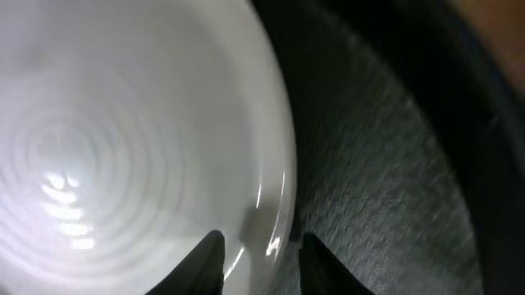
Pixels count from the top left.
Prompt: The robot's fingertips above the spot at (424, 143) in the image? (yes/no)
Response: No.

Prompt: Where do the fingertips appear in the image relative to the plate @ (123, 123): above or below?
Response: Below.

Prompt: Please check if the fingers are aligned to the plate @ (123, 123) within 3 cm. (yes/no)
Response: No.

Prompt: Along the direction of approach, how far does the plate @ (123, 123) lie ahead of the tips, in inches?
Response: 1.4

